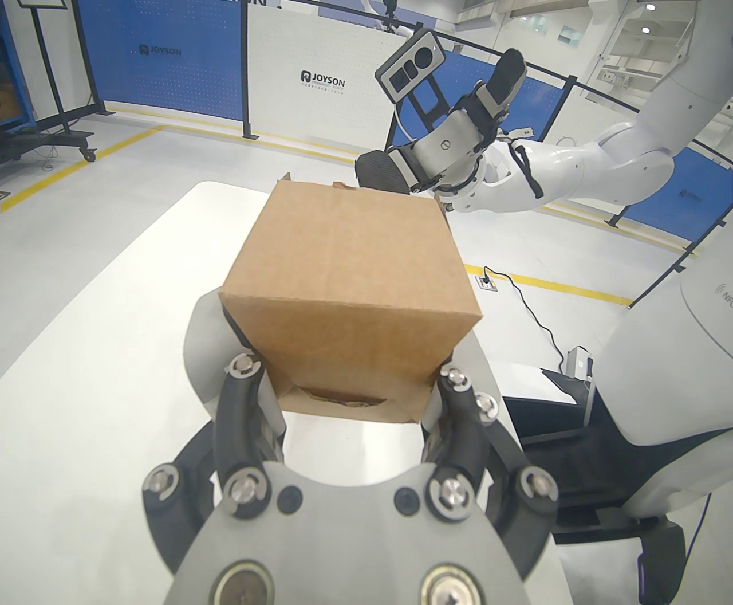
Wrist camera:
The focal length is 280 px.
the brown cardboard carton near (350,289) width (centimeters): 8
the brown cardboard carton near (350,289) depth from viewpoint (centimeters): 8
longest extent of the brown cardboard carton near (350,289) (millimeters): 108
